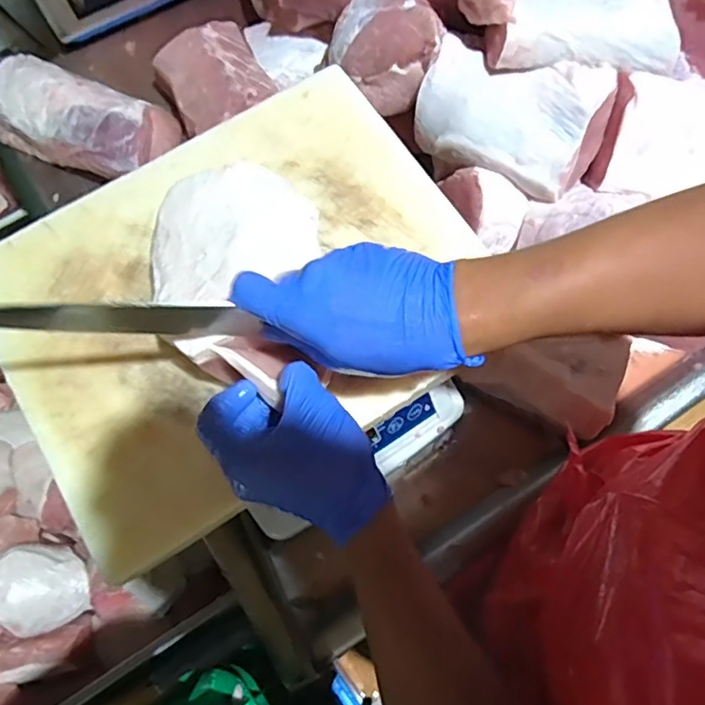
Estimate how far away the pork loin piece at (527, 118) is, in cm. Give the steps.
Opposite edges: (415, 99), (603, 139)
Actual size ≈ 19.6 cm
Size in pixels = √((603 − 415)² + (139 − 99)²) = 192 px
Focal length ≈ 570 px
Distance from the camera = focal length × actual size / size in pixels = 570 × 19.6 / 192 = 58.2 cm
